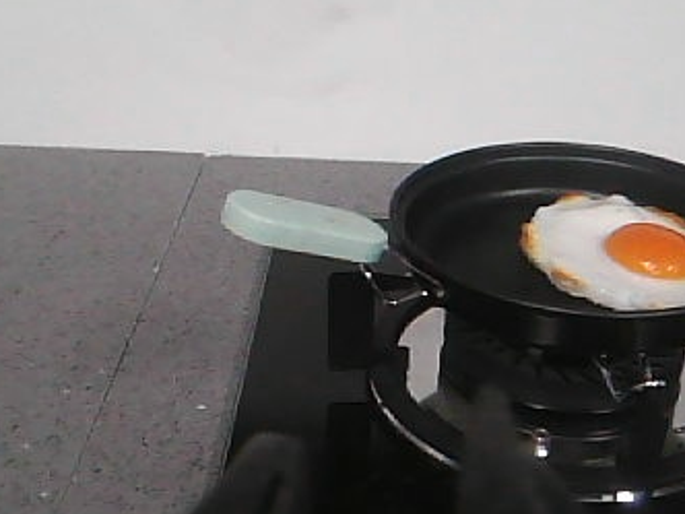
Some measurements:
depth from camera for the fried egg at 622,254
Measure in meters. Its depth is about 0.431 m.
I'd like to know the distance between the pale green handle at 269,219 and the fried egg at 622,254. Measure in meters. My estimate is 0.158 m.
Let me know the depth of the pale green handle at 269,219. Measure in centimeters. It's 36.3 cm away.
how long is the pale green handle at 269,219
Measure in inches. Roughly 2.5 in at its longest.
